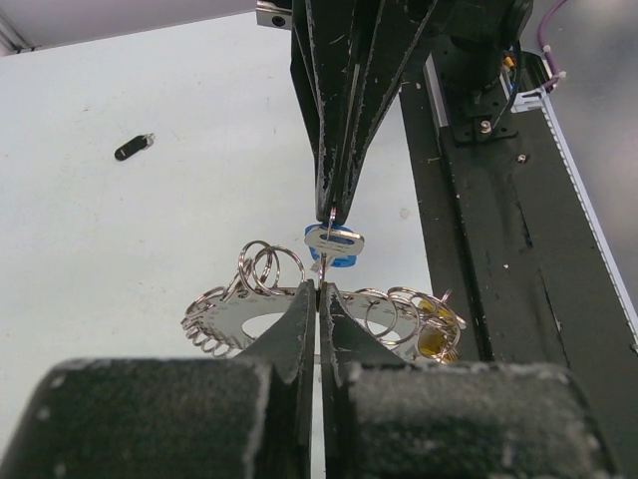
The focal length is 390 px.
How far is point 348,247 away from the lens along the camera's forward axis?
6.82 inches

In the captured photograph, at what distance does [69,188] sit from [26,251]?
0.10 metres

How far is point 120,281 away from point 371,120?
1.326ft

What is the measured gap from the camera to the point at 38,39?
75.3 centimetres

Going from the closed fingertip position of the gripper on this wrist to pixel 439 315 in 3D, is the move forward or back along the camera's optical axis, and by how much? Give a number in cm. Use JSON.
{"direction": "forward", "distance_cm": 4.7}

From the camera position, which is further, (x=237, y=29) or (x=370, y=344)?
(x=237, y=29)

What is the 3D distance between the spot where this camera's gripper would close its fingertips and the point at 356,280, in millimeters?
256

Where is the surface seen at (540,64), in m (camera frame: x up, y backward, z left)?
(0.223, -0.485, -0.274)

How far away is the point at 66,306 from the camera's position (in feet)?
1.45

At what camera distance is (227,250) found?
17.27 inches

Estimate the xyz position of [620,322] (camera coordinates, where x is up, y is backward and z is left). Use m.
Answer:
(-0.070, -0.337, -0.261)

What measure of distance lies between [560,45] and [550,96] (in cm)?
9.1

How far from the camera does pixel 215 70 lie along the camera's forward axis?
0.58m

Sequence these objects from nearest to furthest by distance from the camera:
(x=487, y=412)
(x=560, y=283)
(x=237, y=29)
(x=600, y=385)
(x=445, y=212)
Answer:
(x=487, y=412) → (x=600, y=385) → (x=560, y=283) → (x=445, y=212) → (x=237, y=29)

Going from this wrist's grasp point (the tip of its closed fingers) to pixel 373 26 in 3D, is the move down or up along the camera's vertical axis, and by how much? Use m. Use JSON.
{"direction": "up", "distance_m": 0.089}

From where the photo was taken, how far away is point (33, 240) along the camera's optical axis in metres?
0.49

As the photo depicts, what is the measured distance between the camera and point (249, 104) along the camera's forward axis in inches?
21.21

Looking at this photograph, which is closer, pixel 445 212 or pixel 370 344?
pixel 370 344

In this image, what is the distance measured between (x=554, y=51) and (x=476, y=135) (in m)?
0.18

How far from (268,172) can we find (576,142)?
35.2cm

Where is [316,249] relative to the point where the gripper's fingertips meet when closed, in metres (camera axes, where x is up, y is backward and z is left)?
(0.014, -0.023, 0.001)

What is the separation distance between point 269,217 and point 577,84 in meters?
0.40

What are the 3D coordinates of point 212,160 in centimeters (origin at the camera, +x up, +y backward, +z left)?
(10.6, -50.3, 14.2)

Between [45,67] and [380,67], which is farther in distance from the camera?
[45,67]

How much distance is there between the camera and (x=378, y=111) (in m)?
0.14

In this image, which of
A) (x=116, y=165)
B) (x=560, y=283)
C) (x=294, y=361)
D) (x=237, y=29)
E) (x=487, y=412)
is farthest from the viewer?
(x=237, y=29)

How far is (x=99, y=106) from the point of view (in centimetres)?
59.1
